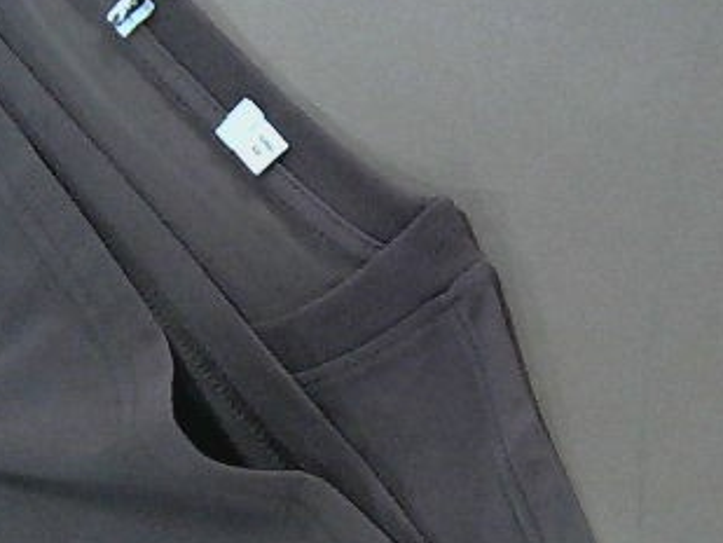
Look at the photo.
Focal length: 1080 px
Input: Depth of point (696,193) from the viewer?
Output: 246 millimeters
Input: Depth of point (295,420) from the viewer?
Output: 288 millimeters
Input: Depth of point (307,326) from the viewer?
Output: 288 millimeters
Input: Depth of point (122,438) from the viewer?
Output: 307 millimeters
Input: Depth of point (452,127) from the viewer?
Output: 272 millimeters
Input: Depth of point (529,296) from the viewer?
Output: 263 millimeters
